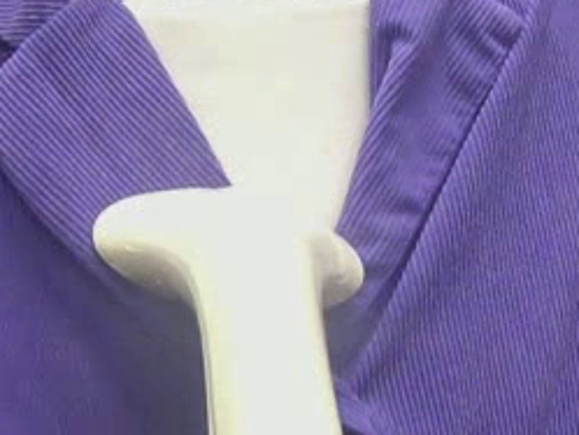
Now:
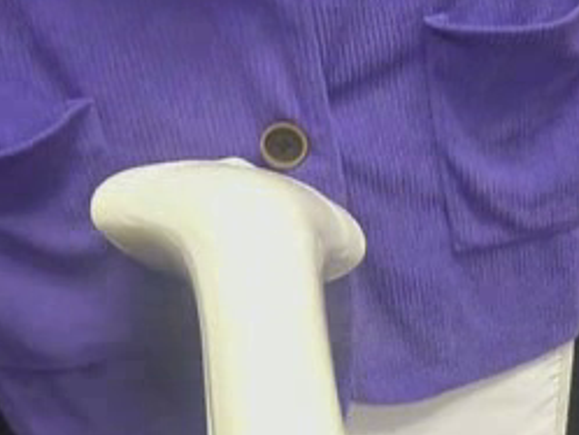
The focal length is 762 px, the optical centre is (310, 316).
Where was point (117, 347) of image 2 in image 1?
out of view
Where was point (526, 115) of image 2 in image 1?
out of view
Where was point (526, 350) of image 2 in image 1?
out of view
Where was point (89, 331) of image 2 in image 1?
out of view
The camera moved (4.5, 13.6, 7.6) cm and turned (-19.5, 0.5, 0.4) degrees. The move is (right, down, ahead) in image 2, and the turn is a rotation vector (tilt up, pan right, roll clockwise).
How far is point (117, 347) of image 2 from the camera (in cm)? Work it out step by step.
Match in image 1: out of view, so can't triangulate
Depth ≈ 41.0 cm
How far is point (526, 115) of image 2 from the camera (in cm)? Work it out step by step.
Match in image 1: out of view, so can't triangulate
Depth ≈ 37.8 cm
